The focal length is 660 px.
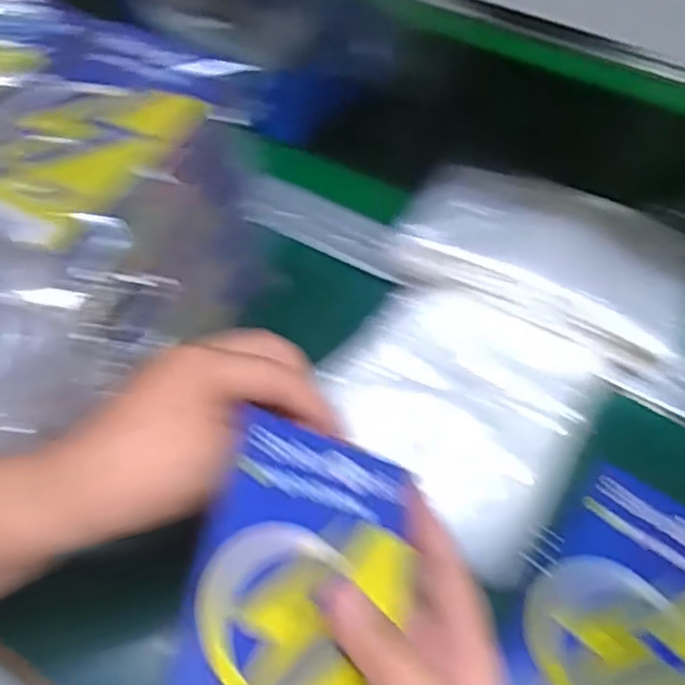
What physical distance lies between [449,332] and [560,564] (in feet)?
0.566

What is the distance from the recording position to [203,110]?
0.306 m

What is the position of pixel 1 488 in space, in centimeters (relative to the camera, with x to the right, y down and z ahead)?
(-13.3, 5.7, 26.1)

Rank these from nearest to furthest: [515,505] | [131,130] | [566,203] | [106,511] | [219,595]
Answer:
1. [219,595]
2. [106,511]
3. [131,130]
4. [515,505]
5. [566,203]

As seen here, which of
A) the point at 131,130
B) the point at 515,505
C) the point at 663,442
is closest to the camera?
the point at 131,130

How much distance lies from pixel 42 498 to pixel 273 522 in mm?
92

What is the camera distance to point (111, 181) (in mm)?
278

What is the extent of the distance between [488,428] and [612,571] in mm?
101

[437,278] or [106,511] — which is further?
[437,278]

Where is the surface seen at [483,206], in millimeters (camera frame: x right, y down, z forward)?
(91, -87, 422)

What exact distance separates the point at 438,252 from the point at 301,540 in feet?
0.689

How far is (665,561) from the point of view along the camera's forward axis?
27.7cm

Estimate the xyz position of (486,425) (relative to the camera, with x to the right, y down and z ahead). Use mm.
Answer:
(78, 45, 355)

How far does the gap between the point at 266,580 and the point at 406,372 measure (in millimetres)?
167

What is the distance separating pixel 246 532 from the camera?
240 mm

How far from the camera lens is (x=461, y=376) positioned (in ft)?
1.224

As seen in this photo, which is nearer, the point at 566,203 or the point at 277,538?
the point at 277,538

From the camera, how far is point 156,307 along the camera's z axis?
31.6 cm

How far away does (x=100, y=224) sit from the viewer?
0.911ft

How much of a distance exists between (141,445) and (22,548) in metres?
0.060

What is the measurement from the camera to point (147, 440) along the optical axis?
0.856ft

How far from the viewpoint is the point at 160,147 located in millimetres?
287

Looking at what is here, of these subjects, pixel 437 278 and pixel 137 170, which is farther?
pixel 437 278
